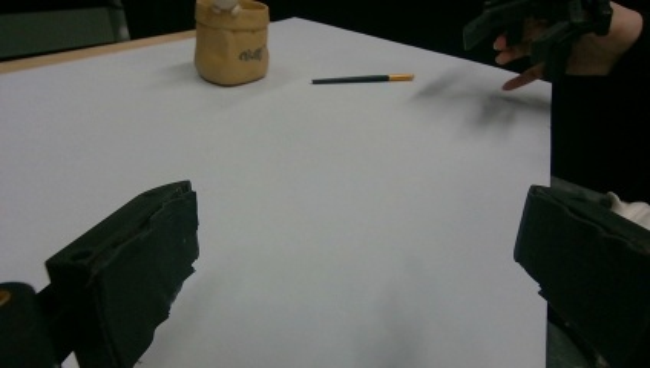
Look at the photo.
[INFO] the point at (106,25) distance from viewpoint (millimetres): 1602
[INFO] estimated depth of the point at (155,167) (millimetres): 239
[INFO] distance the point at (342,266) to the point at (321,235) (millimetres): 26
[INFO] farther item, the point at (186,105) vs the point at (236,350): point at (186,105)
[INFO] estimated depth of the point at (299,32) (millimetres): 613
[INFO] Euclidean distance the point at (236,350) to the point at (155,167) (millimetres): 153
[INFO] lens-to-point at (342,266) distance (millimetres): 188
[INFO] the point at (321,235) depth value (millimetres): 205
